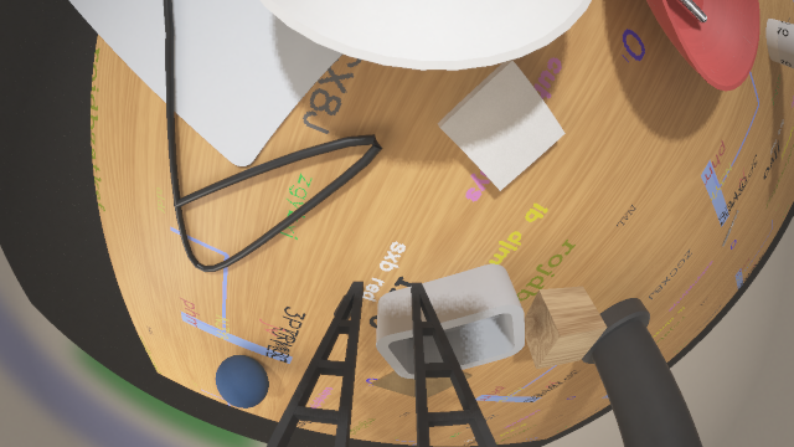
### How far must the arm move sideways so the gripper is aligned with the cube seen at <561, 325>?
Right 11.7 cm.

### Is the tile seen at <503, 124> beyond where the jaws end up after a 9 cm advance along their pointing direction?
Nope.

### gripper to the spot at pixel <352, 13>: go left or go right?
Left.

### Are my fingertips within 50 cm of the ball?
Yep.

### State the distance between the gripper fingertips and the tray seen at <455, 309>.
5.6 cm.

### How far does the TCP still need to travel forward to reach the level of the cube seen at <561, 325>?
0.9 cm.

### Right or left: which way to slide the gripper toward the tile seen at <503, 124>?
Right.

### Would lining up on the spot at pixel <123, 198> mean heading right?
Nope.

